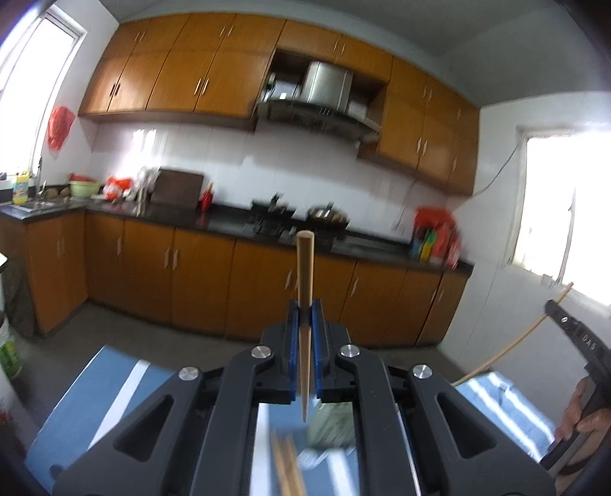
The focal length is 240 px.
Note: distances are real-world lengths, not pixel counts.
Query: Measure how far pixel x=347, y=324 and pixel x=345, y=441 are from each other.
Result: 4.3 feet
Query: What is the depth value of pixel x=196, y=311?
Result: 4.5 feet
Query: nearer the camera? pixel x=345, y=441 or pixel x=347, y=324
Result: pixel x=345, y=441
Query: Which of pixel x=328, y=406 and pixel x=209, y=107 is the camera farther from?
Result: pixel x=209, y=107
